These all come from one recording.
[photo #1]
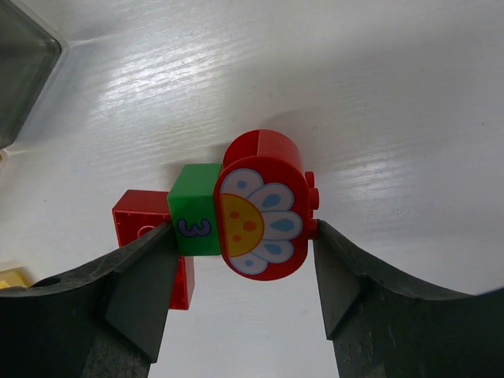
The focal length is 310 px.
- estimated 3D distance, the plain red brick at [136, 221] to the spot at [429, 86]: 16 centimeters.
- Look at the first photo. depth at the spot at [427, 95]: 15 centimeters.
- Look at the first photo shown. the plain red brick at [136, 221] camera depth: 15 centimeters.
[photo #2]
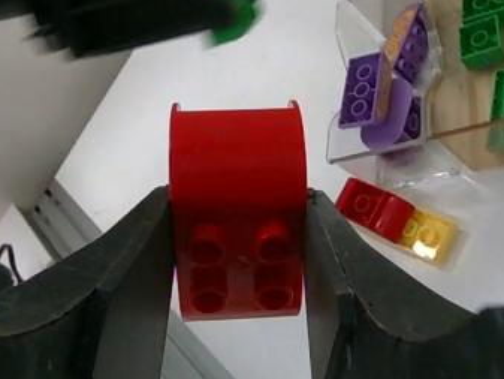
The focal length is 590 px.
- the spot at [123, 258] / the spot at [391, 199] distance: 35 centimeters.
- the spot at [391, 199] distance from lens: 43 centimeters.
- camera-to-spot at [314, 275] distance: 11 centimeters.
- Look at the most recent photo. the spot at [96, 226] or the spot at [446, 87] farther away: The spot at [96, 226].
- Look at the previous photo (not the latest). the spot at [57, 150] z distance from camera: 18 centimeters.
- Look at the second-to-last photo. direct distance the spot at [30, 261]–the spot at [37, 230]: 3 centimeters.
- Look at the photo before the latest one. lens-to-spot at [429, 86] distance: 15 centimeters.
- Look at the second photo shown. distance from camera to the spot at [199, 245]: 14 centimeters.
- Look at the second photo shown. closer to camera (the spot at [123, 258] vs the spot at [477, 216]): The spot at [123, 258].
